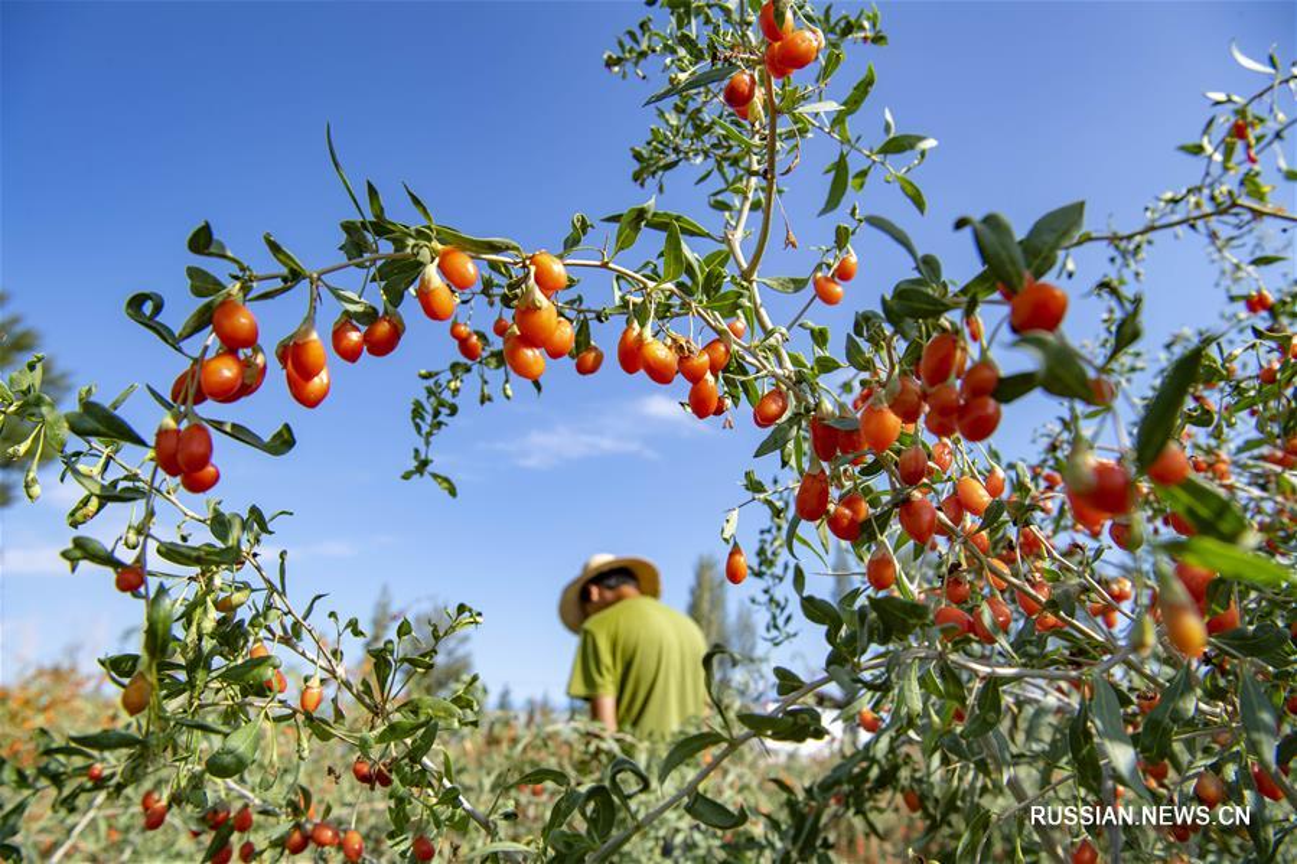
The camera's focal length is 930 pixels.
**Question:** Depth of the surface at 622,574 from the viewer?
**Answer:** That's 3.36 meters.

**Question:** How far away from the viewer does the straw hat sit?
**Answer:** 3.33 meters.

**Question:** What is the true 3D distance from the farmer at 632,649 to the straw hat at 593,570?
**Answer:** Just about 0.60 meters.

